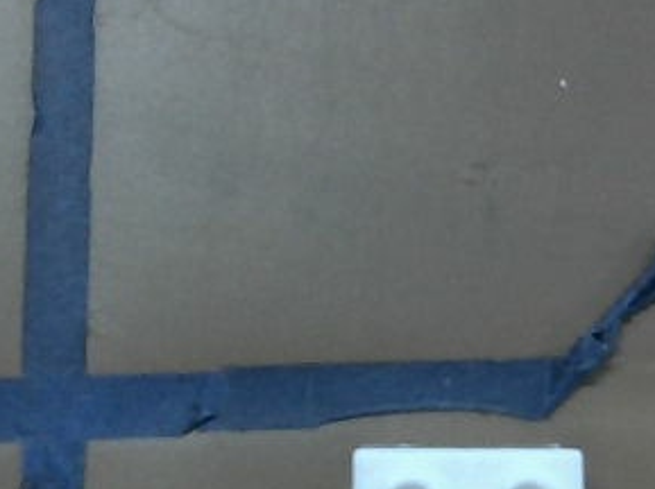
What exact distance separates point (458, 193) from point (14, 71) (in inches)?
2.98

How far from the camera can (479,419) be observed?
0.163 m

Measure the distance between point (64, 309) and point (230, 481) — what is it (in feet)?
0.125

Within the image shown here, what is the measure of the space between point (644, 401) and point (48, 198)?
3.96 inches

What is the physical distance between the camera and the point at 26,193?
0.574 ft

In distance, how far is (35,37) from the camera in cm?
18.0

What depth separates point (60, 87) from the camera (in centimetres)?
17.8

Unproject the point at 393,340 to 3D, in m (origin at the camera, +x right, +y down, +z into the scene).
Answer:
(0.010, 0.015, 0.167)

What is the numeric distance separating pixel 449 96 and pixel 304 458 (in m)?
0.063

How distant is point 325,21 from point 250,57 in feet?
0.045

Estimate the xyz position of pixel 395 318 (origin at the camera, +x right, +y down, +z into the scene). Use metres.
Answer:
(0.011, 0.012, 0.167)

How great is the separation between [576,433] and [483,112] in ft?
0.178

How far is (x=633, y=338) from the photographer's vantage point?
0.164m

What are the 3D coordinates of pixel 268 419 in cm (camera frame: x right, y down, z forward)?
(-0.9, 2.7, 16.6)

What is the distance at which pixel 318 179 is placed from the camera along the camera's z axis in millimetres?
172

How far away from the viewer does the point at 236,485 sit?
16.4 centimetres

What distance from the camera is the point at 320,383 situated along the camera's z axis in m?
0.166

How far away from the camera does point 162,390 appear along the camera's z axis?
0.550ft
